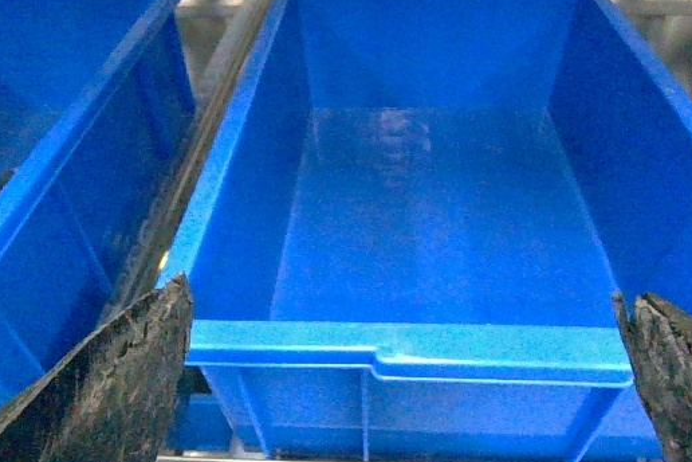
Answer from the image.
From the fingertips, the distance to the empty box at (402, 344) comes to sixteen centimetres.
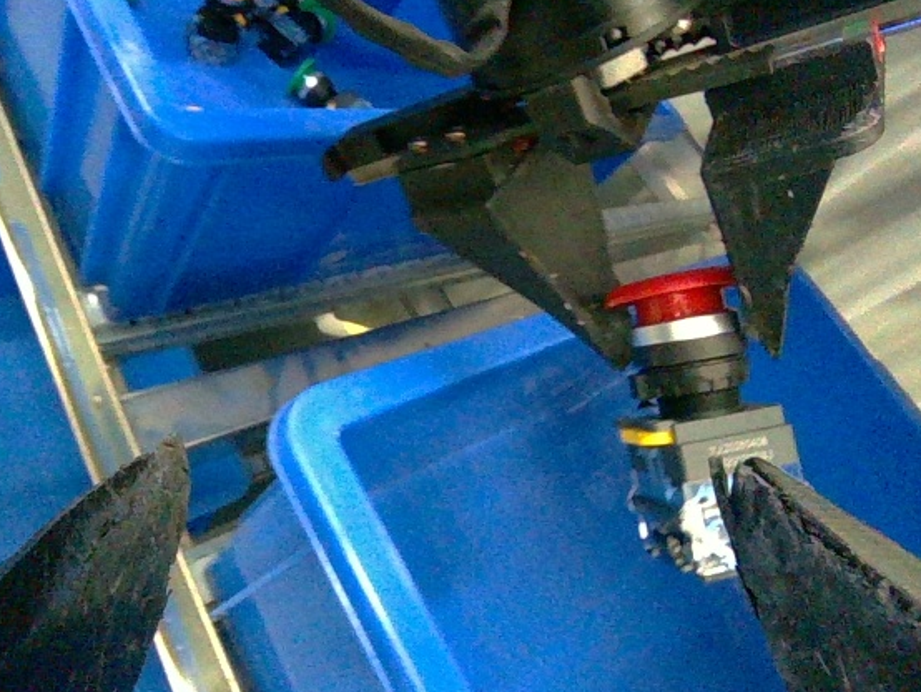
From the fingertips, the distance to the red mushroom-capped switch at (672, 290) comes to eleven centimetres.
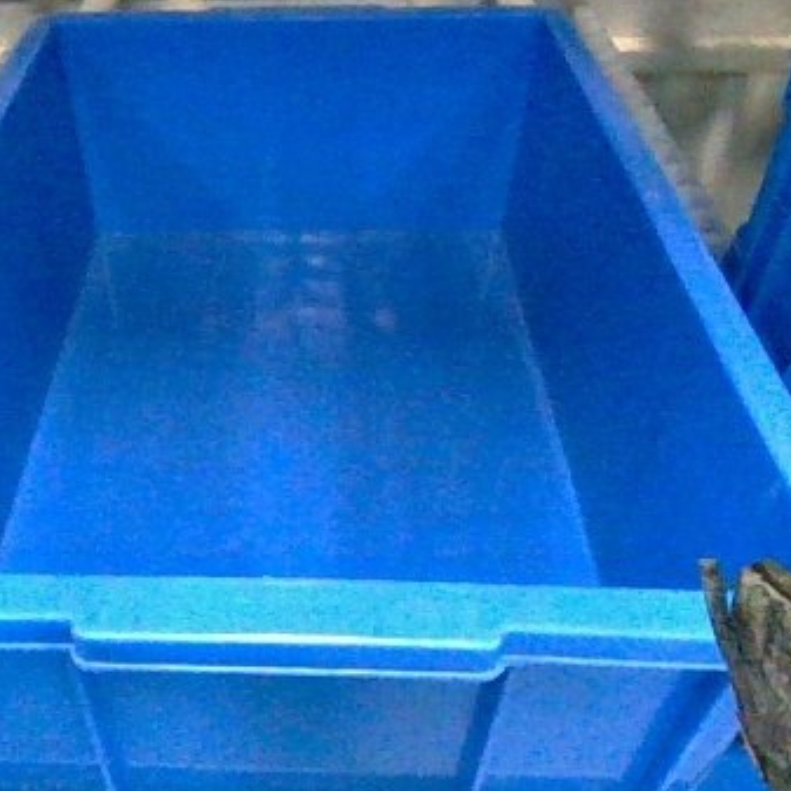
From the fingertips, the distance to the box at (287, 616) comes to seventeen centimetres.
